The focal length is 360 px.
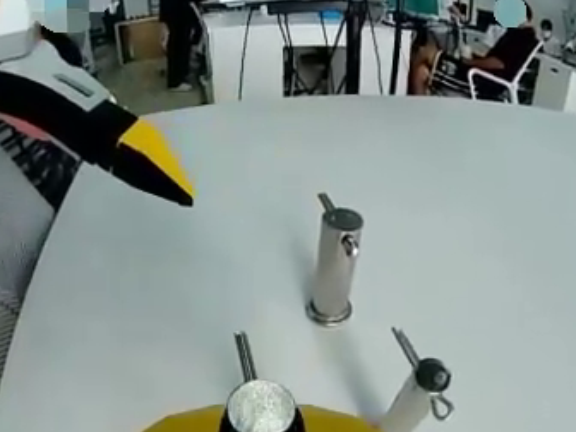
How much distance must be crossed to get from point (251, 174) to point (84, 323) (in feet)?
0.67

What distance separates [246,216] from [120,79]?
4.88m

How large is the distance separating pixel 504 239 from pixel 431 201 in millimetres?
75

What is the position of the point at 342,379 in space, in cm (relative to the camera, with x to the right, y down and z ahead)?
(2.9, 8.0, 16.7)

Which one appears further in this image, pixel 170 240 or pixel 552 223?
pixel 552 223

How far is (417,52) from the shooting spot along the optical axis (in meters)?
2.02

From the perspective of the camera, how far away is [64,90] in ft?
0.49

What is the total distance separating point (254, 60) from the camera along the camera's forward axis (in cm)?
186.6

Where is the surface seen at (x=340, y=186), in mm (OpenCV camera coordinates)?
(47, -27, 323)

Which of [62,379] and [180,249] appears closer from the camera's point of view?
[62,379]

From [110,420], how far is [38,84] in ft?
0.57

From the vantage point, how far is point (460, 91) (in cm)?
194.9

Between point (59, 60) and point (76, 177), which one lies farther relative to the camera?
point (76, 177)

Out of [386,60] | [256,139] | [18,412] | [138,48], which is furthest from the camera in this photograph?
[138,48]

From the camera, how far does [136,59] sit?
15.129ft

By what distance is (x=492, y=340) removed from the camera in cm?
18.5

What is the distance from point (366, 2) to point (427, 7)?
4.223 ft

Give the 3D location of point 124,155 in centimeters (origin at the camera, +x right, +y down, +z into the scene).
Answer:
(-7.6, -3.0, 15.7)

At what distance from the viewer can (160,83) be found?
3.89 meters

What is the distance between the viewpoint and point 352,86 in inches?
32.72

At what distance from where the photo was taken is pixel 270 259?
24.1 centimetres

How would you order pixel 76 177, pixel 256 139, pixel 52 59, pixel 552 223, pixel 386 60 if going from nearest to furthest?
pixel 52 59 < pixel 552 223 < pixel 76 177 < pixel 256 139 < pixel 386 60
